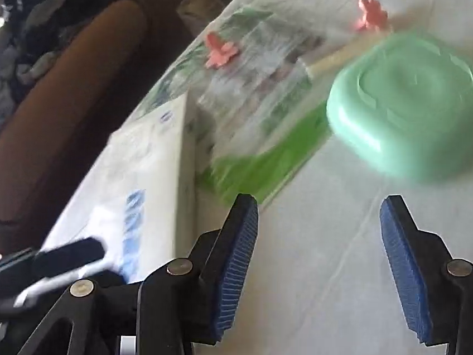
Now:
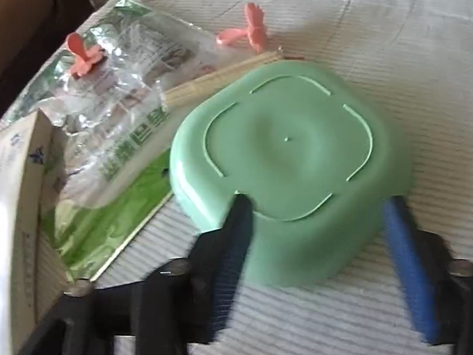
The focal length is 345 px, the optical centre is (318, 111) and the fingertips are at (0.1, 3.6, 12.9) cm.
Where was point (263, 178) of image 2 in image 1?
[405, 105]
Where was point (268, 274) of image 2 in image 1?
[414, 170]
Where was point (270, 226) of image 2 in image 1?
[415, 133]
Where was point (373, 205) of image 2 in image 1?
out of view
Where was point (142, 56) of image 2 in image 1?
[278, 45]
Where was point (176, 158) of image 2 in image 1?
[335, 103]
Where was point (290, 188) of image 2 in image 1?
[425, 109]
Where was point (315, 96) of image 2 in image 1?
[429, 53]
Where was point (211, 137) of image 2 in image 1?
[363, 84]
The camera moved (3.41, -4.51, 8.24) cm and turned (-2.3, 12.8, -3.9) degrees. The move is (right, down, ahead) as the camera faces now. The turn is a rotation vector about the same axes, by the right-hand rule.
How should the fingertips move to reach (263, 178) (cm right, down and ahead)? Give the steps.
In image 1: (405, 105)
Lens distortion: small
Corrected for the turn = (405, 105) rotated by (2.3, -12.8, 3.9) degrees = (327, 95)
Parallax in y = 95 - 178 = -83 px
Pixels from centre = 95 - 111 = -16 px
Depth = (focal length * move down - pixels from centre * move ahead) / parallax = (345 * (-4.51) - (-16) * 8.24) / (-83) = (-1555.95 - (-131.84)) / (-83) = -1424.11 / (-83) = 17.2 cm
Right of the camera = (x - centre x) * depth / focal length = (263 - 318) * 17.2 / 345 = -2.7 cm
Down from the camera = (y - centre y) * depth / focal length = (178 - 111) * 17.2 / 345 = 3.3 cm
From the fingertips = (right, down, depth) - fingertips = (-2.7, 3.3, 17.2) - (0.1, 3.6, 12.9) = (-2.8, -0.3, 4.3) cm
Would closing now pinch that exact spot? no
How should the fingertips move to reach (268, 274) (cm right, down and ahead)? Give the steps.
In image 1: (414, 170)
Lens distortion: too large to triangulate
Depth by eye ≈ 15.0 cm
Right of the camera ≈ -2.4 cm
Down from the camera ≈ 7.8 cm
From the fingertips = (right, down, depth) - fingertips = (-2.4, 7.8, 15.0) - (0.1, 3.6, 12.9) = (-2.5, 4.2, 2.1) cm
Would closing now pinch that exact spot? no
